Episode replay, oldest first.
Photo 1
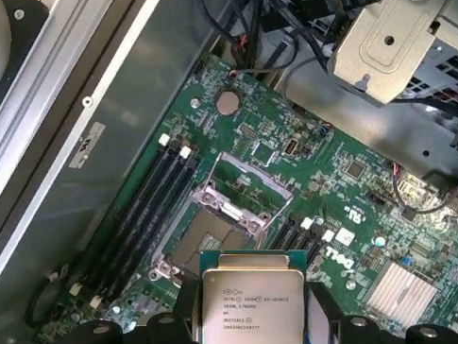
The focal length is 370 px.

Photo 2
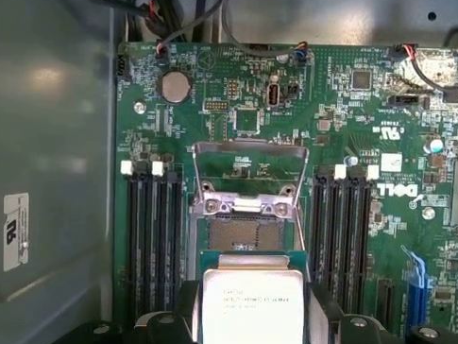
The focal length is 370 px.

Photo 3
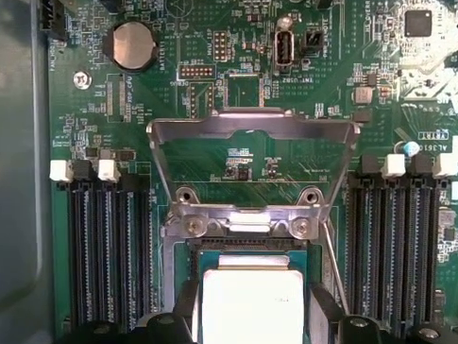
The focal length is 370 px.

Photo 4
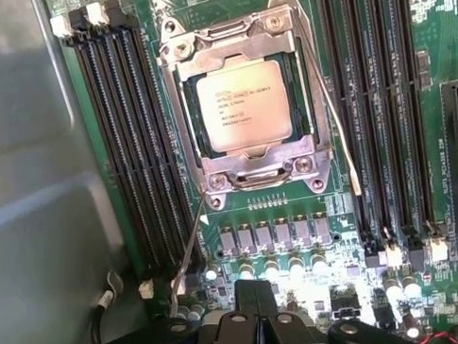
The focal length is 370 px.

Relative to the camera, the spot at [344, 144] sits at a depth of 0.184m.
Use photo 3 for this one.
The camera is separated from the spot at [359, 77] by 0.161m.
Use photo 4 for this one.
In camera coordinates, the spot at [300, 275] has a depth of 0.204m.
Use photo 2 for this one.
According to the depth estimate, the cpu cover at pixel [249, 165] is 0.250m from the camera.
